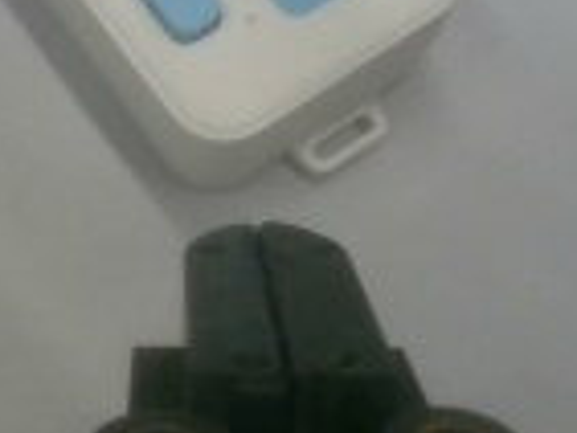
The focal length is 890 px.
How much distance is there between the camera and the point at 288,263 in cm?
11.1

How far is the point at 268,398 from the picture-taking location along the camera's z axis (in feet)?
0.267

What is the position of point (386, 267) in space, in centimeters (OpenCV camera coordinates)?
(2.1, 1.1, 20.0)

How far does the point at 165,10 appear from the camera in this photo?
17.7 centimetres

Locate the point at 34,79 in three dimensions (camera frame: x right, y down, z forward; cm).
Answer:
(-5.9, -3.2, 20.2)

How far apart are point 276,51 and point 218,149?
0.075 feet

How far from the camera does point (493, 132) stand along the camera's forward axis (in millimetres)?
214

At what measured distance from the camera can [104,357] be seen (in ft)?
0.605

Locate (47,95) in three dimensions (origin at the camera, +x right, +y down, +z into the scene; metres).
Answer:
(-0.056, -0.028, 0.201)

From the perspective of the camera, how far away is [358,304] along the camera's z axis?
96 millimetres

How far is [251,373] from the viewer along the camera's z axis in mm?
82

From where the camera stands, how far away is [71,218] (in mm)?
193

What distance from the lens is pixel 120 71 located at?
186 mm

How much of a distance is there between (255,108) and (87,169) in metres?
0.045

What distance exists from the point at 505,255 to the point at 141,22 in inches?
3.73

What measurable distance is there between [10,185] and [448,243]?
9.8cm
